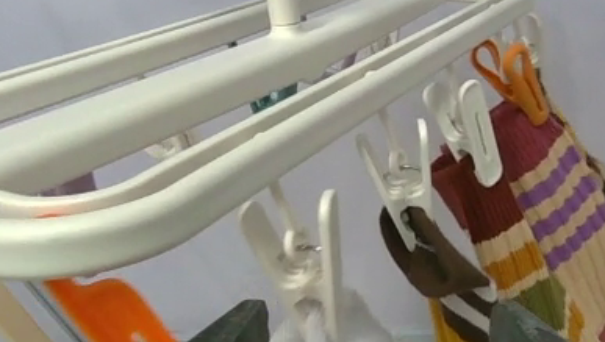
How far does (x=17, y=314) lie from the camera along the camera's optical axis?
1.795 feet

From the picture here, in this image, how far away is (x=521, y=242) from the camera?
0.334 m

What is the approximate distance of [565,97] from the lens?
545mm

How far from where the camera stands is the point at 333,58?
0.959 ft

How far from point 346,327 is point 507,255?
13.7cm

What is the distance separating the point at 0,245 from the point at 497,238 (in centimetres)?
24.3

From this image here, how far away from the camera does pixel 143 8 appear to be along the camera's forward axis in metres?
0.650

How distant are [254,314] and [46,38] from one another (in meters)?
0.647

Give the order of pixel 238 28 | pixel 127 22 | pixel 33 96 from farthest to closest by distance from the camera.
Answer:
1. pixel 127 22
2. pixel 238 28
3. pixel 33 96

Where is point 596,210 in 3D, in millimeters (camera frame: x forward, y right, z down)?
(369, 168, 22)

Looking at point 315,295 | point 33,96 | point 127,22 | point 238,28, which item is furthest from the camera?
point 127,22

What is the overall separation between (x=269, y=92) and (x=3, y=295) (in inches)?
14.43

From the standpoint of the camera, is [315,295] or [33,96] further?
[33,96]

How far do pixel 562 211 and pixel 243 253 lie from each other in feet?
1.626

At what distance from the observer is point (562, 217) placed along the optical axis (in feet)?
1.165

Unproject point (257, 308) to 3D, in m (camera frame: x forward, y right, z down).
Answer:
(0.141, -0.009, 0.029)

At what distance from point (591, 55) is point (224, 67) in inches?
14.44

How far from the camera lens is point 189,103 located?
9.31 inches

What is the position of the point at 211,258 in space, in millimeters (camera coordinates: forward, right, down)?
(824, -106, 106)

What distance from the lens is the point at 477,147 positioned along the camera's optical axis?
12.34 inches

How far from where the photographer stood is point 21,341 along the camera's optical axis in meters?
0.545

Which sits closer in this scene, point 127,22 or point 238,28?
point 238,28
